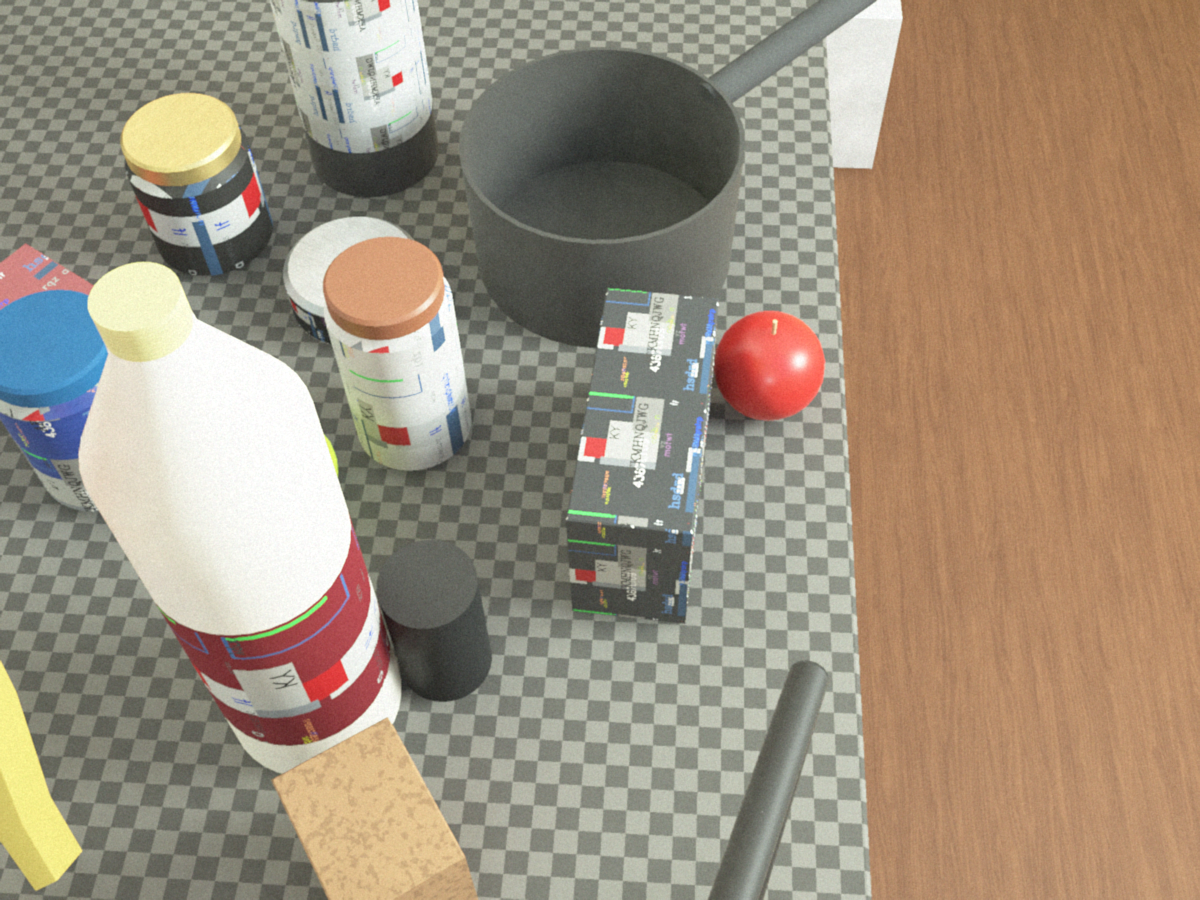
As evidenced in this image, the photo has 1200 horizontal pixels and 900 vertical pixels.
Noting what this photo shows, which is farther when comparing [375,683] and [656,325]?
[656,325]

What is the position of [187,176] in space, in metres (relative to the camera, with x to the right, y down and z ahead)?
(-0.244, -0.162, 0.787)

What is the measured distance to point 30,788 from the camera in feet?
1.450

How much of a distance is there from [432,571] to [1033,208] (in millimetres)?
1621

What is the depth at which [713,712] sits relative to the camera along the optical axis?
68.1 cm

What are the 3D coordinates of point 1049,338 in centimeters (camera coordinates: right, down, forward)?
(63.3, -15.7, 187.1)

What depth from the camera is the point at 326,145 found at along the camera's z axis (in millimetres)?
868

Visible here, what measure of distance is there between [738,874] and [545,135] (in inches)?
24.88

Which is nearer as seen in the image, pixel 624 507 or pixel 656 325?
pixel 624 507

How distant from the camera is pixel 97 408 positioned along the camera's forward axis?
46.9 centimetres

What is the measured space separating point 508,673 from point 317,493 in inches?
8.62

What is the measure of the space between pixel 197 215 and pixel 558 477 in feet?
0.904

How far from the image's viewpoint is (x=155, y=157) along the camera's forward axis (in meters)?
0.787

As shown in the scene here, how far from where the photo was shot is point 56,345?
26.85 inches

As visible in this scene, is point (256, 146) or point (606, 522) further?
point (256, 146)

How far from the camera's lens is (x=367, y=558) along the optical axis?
0.737m

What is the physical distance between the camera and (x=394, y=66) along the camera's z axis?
82.3cm
